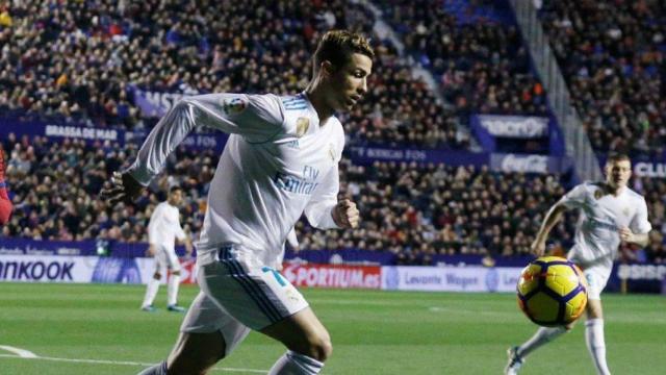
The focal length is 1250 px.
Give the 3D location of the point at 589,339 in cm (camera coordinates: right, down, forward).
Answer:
(243, 144, 1188)

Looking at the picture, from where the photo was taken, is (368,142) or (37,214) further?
(368,142)

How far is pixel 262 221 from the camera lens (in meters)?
6.57

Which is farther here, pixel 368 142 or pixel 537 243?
pixel 368 142

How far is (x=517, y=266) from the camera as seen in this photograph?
38906mm

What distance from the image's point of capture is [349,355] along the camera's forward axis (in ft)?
48.3

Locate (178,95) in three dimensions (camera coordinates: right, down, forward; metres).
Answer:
(-4.64, -2.77, 37.62)

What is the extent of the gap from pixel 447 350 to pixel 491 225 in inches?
980

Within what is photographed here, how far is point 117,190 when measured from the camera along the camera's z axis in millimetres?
5945

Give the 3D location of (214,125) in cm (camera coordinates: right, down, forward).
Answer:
(-59, -31, 630)

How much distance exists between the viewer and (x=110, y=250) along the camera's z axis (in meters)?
34.3

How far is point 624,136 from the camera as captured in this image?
145ft

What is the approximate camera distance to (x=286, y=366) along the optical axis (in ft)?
20.9

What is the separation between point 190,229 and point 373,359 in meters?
21.8

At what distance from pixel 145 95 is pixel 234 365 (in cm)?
2505

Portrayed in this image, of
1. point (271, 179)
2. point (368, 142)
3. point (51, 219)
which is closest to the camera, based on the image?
point (271, 179)

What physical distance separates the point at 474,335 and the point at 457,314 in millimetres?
6016

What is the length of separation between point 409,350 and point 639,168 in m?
29.5

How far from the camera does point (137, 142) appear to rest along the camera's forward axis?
121 feet

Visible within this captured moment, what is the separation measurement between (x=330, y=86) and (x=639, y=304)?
26.5m

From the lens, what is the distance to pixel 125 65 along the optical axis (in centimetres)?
3769

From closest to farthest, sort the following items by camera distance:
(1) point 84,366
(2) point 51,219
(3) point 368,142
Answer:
(1) point 84,366
(2) point 51,219
(3) point 368,142

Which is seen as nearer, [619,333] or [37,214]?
[619,333]
